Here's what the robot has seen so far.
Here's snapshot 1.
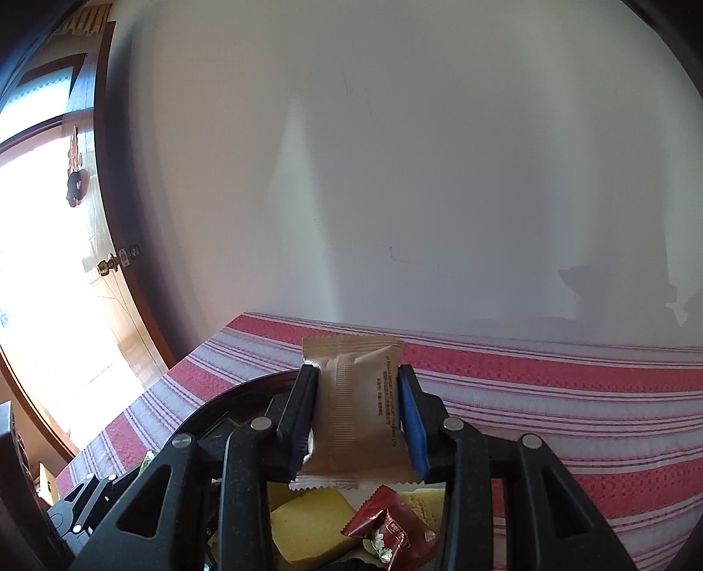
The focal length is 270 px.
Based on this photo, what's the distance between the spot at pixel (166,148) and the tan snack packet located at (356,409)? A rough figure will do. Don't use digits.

seventy-five centimetres

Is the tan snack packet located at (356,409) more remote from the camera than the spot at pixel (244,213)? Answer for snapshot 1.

no

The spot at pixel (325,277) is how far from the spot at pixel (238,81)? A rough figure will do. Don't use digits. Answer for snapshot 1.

forty-one centimetres

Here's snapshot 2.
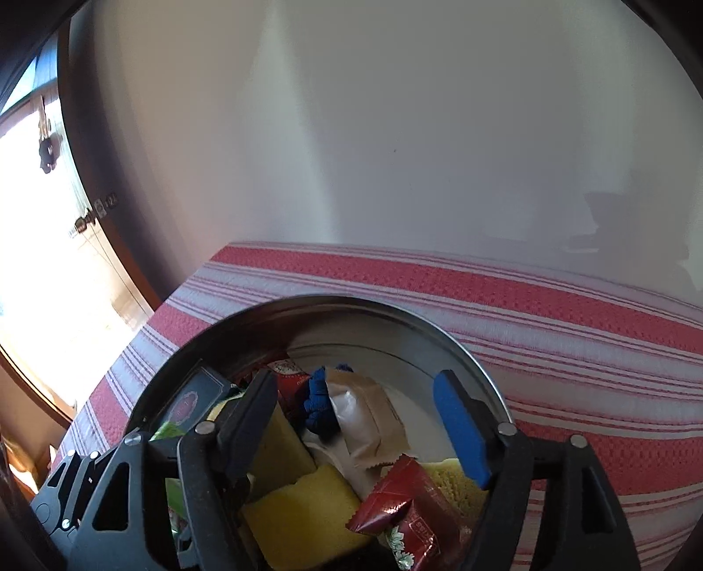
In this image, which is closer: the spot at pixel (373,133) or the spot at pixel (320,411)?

the spot at pixel (320,411)

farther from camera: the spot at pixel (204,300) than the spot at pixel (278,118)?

yes

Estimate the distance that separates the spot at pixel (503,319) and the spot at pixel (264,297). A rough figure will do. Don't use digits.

twenty-nine centimetres

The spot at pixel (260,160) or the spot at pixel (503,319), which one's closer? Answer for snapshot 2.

the spot at pixel (503,319)

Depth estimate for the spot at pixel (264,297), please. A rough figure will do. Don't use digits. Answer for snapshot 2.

thirty-five centimetres

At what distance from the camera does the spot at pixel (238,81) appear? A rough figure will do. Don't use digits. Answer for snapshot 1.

thirty-three centimetres

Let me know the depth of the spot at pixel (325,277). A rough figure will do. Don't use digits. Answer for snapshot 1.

forty-four centimetres

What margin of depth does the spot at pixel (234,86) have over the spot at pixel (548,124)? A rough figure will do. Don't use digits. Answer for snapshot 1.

fifteen centimetres

